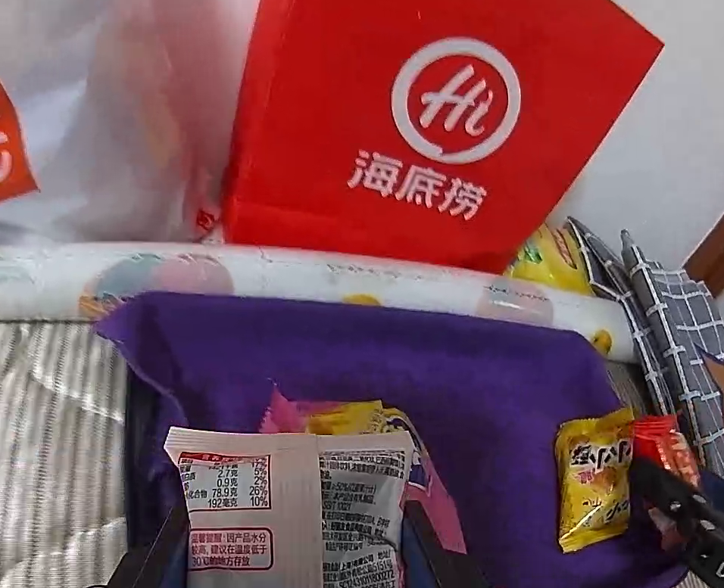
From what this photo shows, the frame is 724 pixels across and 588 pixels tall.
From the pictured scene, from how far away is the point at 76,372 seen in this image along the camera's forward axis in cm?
21.1

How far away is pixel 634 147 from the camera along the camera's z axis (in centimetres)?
45.6

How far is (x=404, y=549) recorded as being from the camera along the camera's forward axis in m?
0.094

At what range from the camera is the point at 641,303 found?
41.4 centimetres

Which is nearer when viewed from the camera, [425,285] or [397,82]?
[397,82]

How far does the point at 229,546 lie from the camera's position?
86 mm

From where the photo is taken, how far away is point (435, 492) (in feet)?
0.560

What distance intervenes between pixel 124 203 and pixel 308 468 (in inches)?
7.84

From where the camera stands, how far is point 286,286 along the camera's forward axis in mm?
256

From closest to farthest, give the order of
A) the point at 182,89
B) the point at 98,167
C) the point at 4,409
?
the point at 4,409, the point at 98,167, the point at 182,89

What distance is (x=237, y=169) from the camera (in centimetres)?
28.9

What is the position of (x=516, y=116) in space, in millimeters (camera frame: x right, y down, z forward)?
(102, -119, 280)

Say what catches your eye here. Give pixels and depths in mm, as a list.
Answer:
- white snack packet (289,549): 89 mm
- yellow packet (592,482): 243 mm

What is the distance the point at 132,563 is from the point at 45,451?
0.147m

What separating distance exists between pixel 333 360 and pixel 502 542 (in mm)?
143

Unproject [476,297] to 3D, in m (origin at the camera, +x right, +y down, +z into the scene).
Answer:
(0.079, 0.000, 0.316)

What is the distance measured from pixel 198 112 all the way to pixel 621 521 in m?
0.416

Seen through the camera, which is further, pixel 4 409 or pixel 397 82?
pixel 397 82
